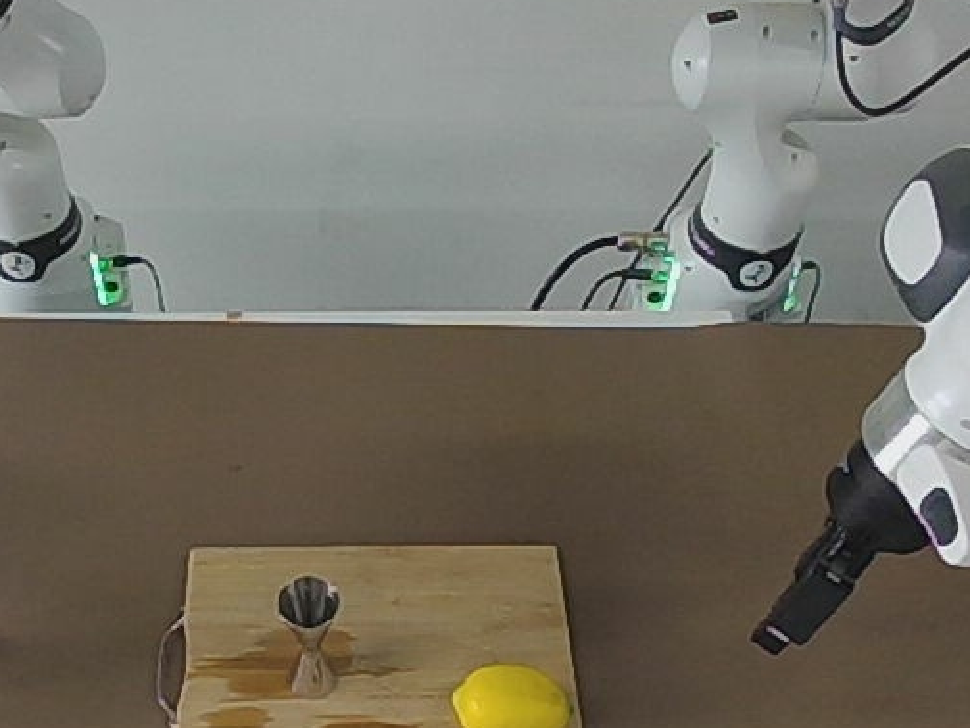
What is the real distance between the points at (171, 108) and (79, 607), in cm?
100.0
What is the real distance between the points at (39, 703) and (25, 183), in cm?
56.7
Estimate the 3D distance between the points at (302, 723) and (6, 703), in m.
0.249
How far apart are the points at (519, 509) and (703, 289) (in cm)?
43.2
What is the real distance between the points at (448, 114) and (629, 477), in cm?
86.5
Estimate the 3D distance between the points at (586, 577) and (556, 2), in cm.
95.6
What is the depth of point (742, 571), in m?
1.069
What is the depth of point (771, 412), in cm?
117.4
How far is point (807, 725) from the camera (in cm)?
97.5
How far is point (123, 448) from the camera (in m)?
1.146
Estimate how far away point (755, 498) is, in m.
1.115
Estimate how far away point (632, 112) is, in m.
1.761
